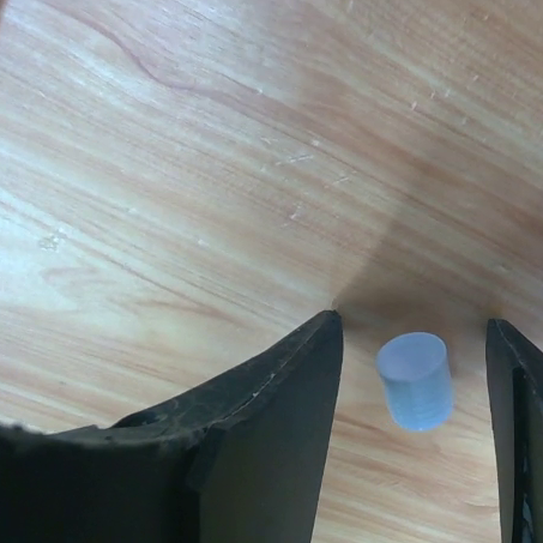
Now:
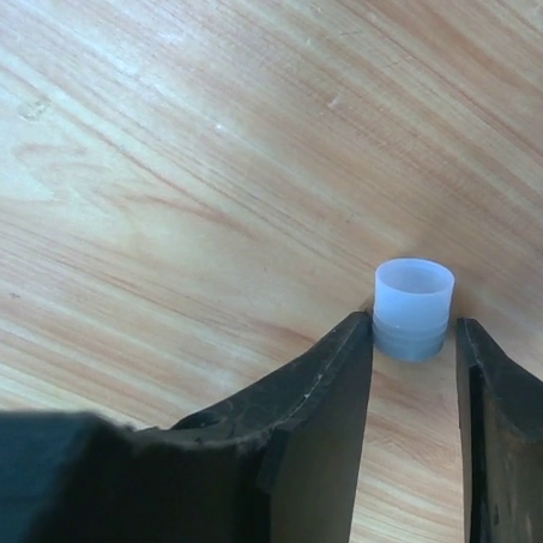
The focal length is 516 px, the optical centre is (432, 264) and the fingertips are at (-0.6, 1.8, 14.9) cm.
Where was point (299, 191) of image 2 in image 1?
[278, 287]
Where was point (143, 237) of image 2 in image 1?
[155, 333]
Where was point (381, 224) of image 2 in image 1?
[355, 309]
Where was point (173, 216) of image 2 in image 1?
[176, 315]
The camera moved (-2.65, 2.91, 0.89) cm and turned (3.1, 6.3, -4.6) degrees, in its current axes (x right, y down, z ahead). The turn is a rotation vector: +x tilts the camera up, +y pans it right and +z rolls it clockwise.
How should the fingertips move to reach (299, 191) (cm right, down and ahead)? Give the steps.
Match in image 1: (278, 287)
Lens distortion: small
Without the rotation = (278, 287) rotated by (-3.1, -6.3, 4.6) degrees = (211, 301)
Disparity in y = 301 - 191 = 110 px
Pixels from centre = 301 - 264 = 37 px
Depth = (focal length * move down - pixels from centre * move ahead) / disparity = (516 * 2.91 - 37 * 0.89) / 110 = (1501.56 - 32.93) / 110 = 1468.63 / 110 = 13.4 cm
Right of the camera = (x - centre x) * depth / focal length = (299 - 432) * 13.4 / 516 = -3.5 cm
Down from the camera = (y - centre y) * depth / focal length = (191 - 264) * 13.4 / 516 = -1.9 cm
From the fingertips = (right, down, depth) - fingertips = (-3.5, -1.9, 13.4) - (-0.6, 1.8, 14.9) = (-2.9, -3.7, -1.5) cm
Would closing now pinch that exact spot? no
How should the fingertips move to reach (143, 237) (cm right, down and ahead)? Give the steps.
Match in image 1: (155, 333)
Lens distortion: small
Without the rotation = (155, 333) rotated by (-3.1, -6.3, 4.6) degrees = (68, 341)
Disparity in y = 341 - 237 = 104 px
Pixels from centre = 341 - 264 = 77 px
Depth = (focal length * move down - pixels from centre * move ahead) / disparity = (516 * 2.91 - 77 * 0.89) / 104 = (1501.56 - 68.53) / 104 = 1433.03 / 104 = 13.8 cm
Right of the camera = (x - centre x) * depth / focal length = (143 - 432) * 13.8 / 516 = -7.7 cm
Down from the camera = (y - centre y) * depth / focal length = (237 - 264) * 13.8 / 516 = -0.7 cm
From the fingertips = (right, down, depth) - fingertips = (-7.7, -0.7, 13.8) - (-0.6, 1.8, 14.9) = (-7.1, -2.5, -1.1) cm
Would closing now pinch that exact spot? no
